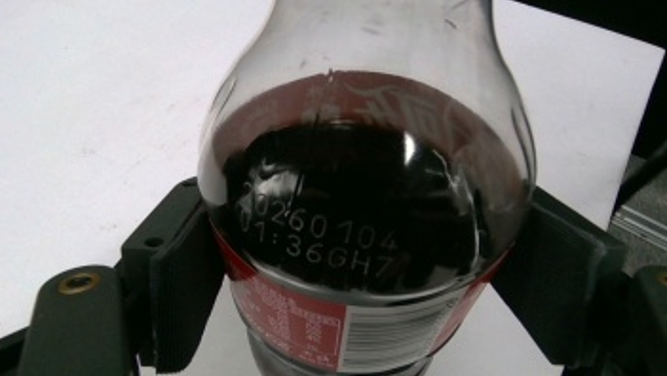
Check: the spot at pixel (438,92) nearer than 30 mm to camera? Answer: no
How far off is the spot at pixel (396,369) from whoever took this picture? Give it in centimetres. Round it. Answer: Approximately 9 cm.
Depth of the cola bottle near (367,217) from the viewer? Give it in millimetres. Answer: I'd say 68 mm.
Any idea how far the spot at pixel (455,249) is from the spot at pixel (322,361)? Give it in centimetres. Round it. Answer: roughly 4 cm
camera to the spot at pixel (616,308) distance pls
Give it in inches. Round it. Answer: Somewhere near 3 in.
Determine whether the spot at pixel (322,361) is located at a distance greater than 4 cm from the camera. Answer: yes
